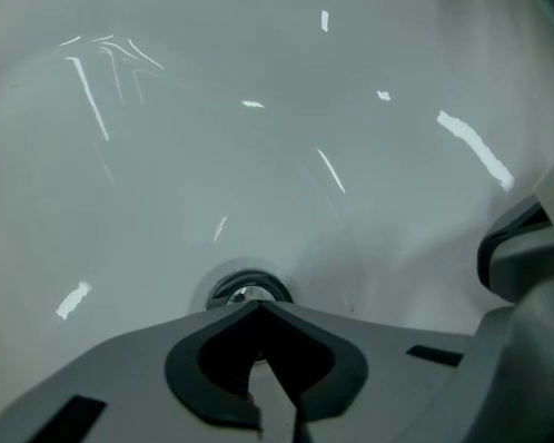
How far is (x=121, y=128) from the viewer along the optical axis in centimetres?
10.8

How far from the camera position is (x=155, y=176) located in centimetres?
11.6

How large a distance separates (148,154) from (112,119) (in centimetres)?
6.6

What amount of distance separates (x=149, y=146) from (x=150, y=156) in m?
0.011

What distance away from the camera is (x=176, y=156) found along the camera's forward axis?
0.124 meters

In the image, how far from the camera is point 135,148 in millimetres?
112

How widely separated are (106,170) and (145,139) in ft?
0.149

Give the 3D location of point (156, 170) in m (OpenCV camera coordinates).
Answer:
(-0.100, -0.043, 0.117)

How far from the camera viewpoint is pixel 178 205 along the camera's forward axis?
0.393ft

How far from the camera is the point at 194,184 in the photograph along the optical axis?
0.126m

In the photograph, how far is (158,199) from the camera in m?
0.115

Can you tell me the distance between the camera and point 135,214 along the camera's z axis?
0.108m

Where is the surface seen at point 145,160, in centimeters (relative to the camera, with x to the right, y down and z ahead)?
(-11.2, -5.3, 11.4)
